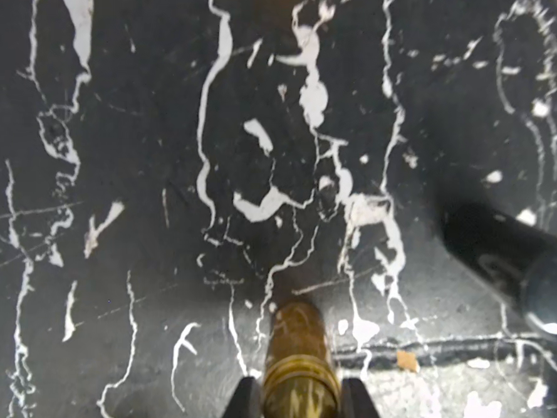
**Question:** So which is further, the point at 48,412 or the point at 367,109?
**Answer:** the point at 48,412

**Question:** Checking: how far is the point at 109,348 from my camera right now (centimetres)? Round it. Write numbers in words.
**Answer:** fourteen centimetres

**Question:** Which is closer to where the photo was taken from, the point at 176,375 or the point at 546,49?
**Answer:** the point at 546,49

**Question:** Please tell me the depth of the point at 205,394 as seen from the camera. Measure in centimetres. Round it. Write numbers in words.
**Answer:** fourteen centimetres

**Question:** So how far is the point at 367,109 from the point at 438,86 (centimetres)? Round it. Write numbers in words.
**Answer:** two centimetres

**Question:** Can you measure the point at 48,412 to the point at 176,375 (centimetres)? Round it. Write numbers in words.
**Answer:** four centimetres

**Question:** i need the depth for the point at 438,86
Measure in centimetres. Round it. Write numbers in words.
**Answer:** twelve centimetres

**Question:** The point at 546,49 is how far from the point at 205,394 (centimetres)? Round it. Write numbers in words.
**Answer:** fifteen centimetres

